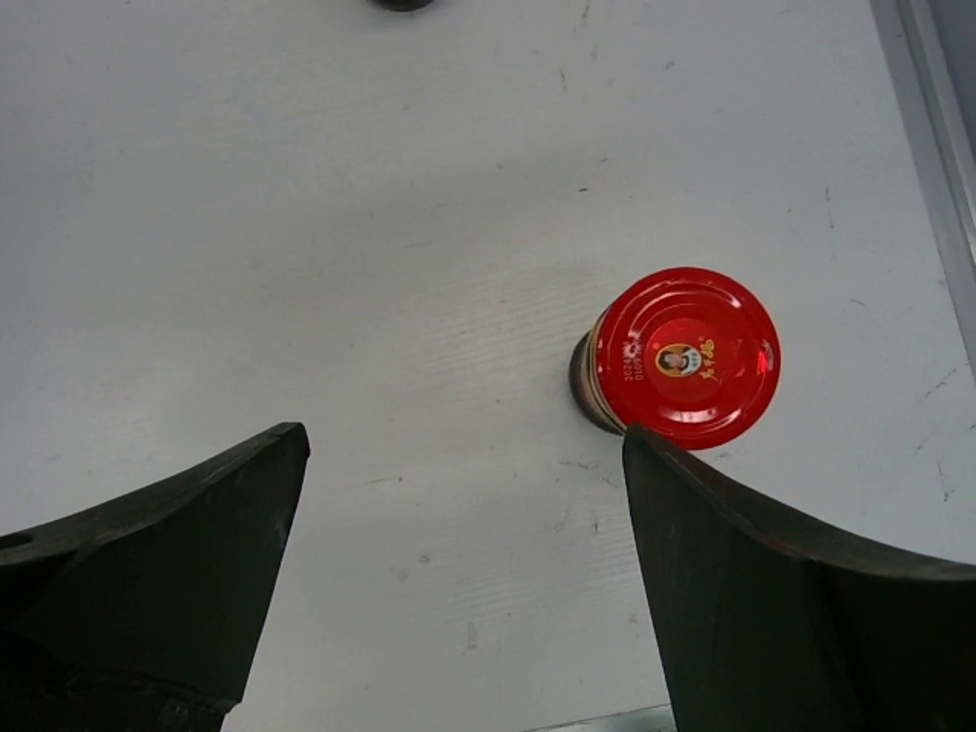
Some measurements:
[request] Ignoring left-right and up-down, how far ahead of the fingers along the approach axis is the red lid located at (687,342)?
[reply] 6.1 centimeters or so.
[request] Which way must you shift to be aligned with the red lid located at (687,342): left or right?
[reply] Pretty sure it's right.
